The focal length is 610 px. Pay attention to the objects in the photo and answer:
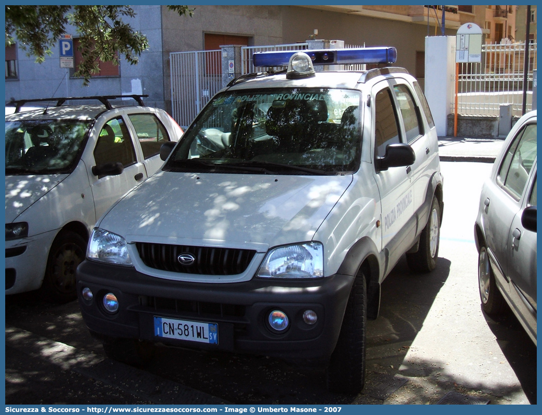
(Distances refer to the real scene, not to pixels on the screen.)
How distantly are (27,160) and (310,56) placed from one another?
2.76 m

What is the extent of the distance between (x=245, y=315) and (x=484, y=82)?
577 inches

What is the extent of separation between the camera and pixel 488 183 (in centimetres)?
482

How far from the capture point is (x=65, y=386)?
377cm

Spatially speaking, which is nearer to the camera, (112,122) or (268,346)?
(268,346)

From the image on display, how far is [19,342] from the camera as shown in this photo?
4.47 meters

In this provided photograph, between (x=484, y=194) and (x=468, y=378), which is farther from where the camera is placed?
(x=484, y=194)

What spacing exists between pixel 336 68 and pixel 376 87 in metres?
8.61

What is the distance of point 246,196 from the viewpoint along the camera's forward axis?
3.77 meters

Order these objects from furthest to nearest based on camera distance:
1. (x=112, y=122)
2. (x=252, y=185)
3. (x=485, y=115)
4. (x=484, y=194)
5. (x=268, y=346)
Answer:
(x=485, y=115) > (x=112, y=122) > (x=484, y=194) > (x=252, y=185) > (x=268, y=346)

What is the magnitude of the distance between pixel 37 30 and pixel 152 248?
534cm

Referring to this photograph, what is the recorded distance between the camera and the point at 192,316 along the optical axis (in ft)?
10.9

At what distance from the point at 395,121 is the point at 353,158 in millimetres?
1012

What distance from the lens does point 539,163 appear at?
3543 mm

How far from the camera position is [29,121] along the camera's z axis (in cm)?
597

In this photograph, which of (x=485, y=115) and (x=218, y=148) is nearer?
(x=218, y=148)

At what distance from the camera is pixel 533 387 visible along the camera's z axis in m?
3.69

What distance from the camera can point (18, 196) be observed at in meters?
4.96

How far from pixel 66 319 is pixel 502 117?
14.2 m

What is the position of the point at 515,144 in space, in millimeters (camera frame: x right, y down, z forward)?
(1822, -470, 4508)

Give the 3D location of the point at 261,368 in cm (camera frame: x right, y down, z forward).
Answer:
(-6, 107, 402)

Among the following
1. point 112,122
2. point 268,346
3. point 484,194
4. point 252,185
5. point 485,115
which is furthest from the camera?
point 485,115

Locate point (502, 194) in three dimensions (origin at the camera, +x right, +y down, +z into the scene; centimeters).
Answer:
(165, -9, 433)
